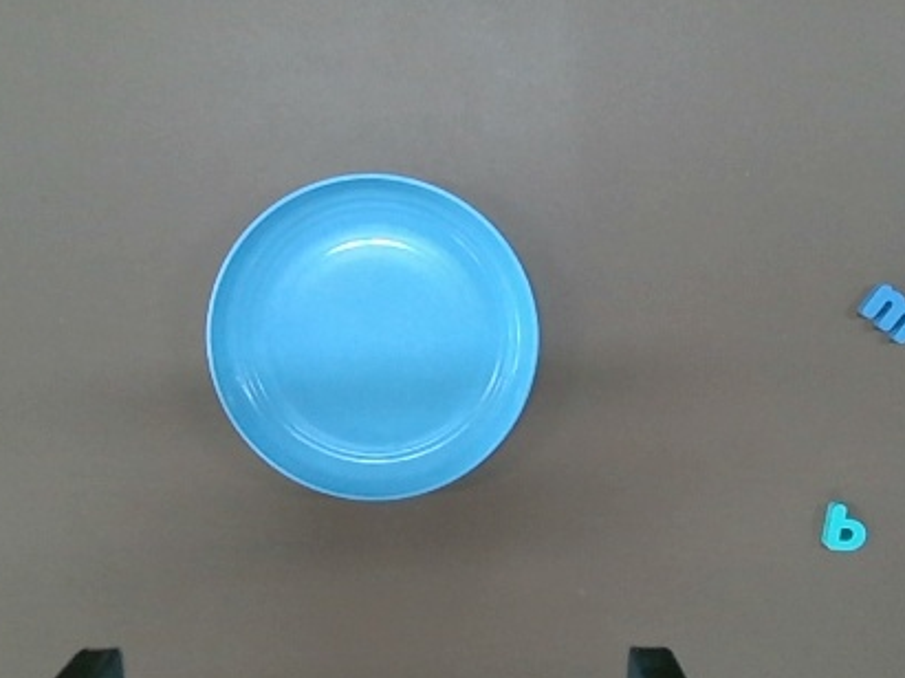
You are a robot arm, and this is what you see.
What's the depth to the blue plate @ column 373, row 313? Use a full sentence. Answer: From the viewpoint of this photo, the blue plate @ column 373, row 313 is 21 inches away.
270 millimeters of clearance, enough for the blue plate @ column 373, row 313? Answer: Yes
